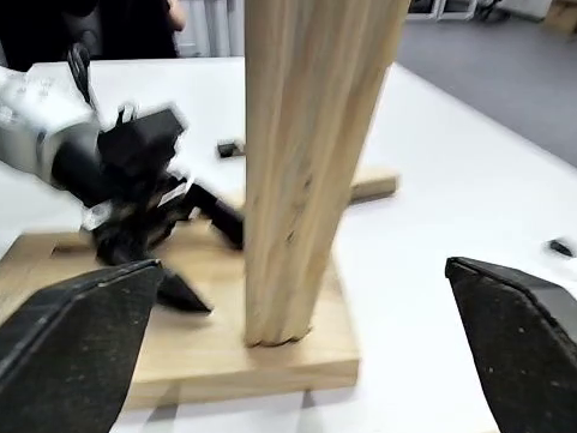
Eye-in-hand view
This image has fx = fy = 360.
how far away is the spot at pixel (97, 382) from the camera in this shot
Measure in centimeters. 6.9 centimeters
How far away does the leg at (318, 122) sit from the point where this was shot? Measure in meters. 0.126 meters
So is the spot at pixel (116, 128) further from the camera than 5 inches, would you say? yes
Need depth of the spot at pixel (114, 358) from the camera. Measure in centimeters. 7.4 centimeters
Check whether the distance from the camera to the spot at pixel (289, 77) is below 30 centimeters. yes
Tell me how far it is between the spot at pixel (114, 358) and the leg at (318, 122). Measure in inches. 3.6 inches
